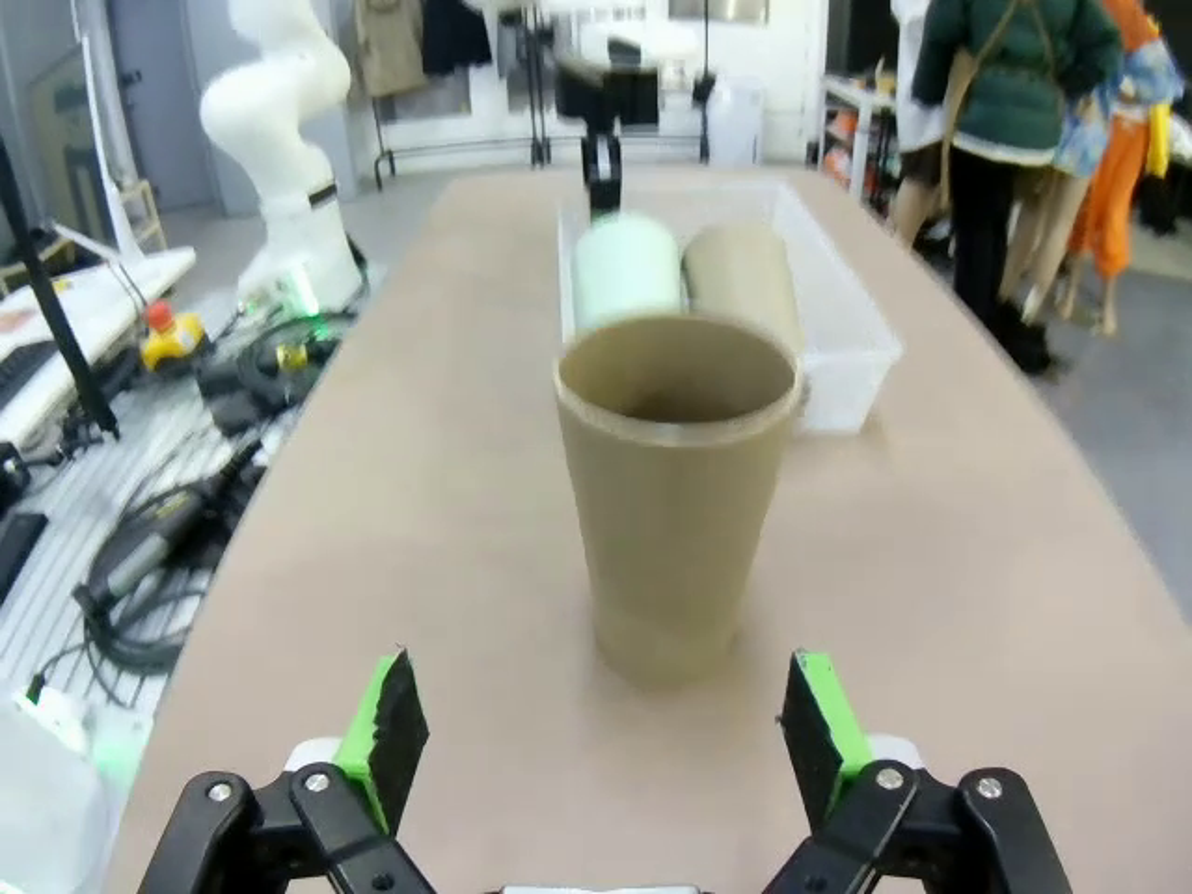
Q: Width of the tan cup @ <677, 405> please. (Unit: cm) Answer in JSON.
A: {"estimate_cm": 7.2}
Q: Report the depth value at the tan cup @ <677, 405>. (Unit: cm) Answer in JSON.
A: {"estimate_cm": 27.9}
